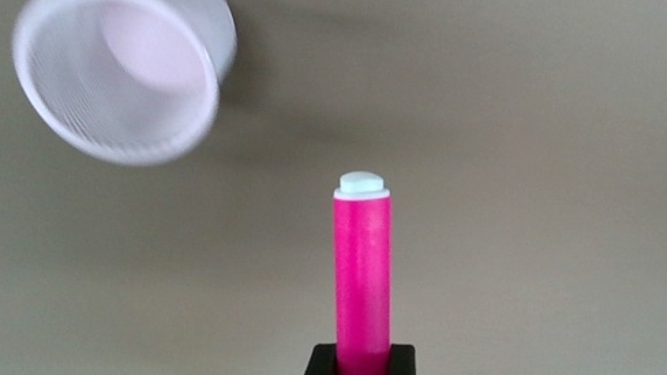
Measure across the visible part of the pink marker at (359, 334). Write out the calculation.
Physical span ≈ 1.4 cm
Edges: (336, 334), (389, 334)
Span in pixels = 389 - 336 = 53 px
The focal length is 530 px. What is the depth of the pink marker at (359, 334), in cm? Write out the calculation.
Distance from the camera = focal length * physical span / span in pixels = 530 * 1.4 / 53 = 14.0 cm
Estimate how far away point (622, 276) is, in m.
0.505
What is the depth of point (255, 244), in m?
0.431
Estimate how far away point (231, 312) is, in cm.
46.4
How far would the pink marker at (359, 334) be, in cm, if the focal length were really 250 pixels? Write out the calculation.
Distance from the camera = focal length * physical span / span in pixels = 250 * 1.4 / 53 = 6.6 cm
